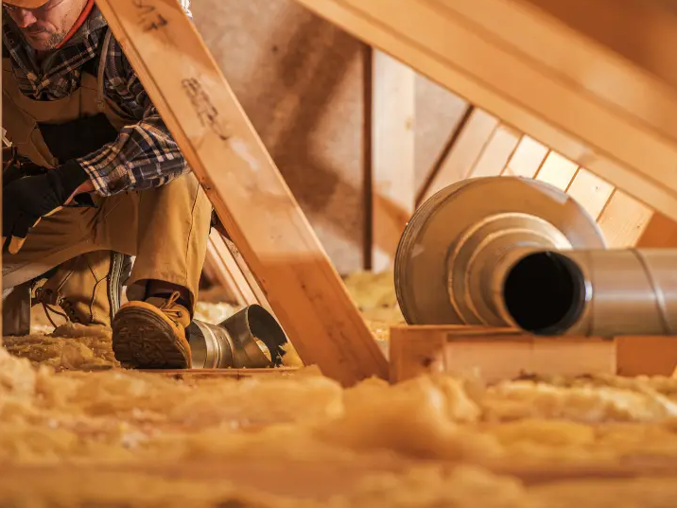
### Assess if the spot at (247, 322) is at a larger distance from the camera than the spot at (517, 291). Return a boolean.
True

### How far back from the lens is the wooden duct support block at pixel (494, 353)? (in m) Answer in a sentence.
I'd estimate 2.77 metres.

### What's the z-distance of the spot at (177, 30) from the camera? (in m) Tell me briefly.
About 2.83 metres.

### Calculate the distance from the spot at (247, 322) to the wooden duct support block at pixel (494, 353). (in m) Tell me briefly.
Roughly 0.96 metres in a straight line.

